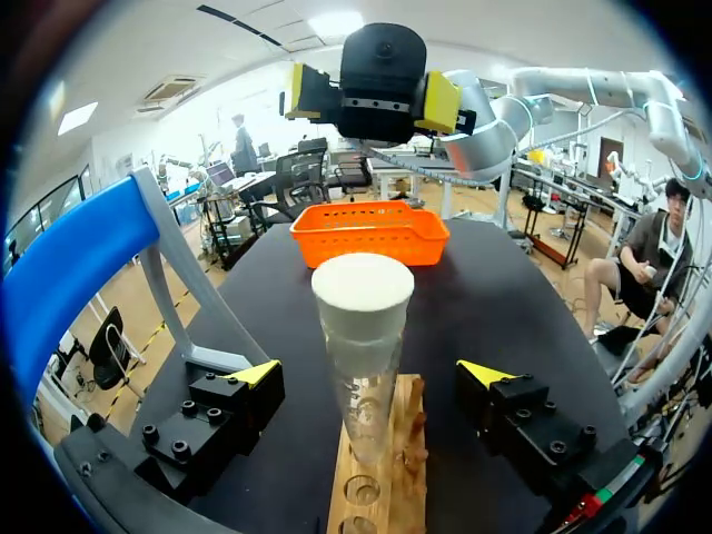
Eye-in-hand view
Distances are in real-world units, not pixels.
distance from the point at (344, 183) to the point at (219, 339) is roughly 2.3 m
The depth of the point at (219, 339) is 0.3 m.
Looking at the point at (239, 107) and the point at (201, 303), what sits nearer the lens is the point at (201, 303).
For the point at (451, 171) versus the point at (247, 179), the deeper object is the point at (247, 179).
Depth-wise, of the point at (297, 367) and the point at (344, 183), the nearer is the point at (297, 367).
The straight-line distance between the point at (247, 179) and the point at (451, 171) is 1.7 m.
